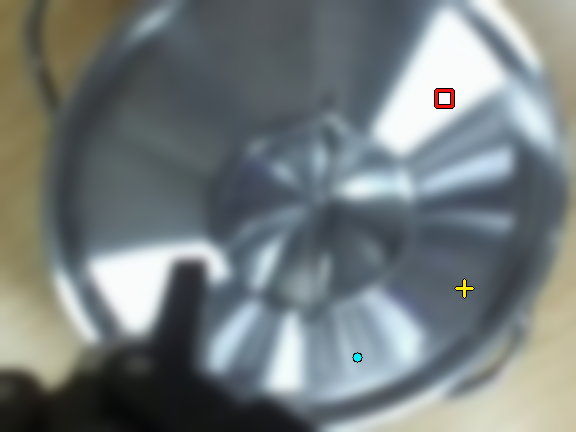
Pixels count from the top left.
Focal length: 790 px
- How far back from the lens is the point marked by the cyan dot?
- approximately 193 millimetres
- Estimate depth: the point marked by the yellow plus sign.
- approximately 190 millimetres
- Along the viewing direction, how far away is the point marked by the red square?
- approximately 175 millimetres
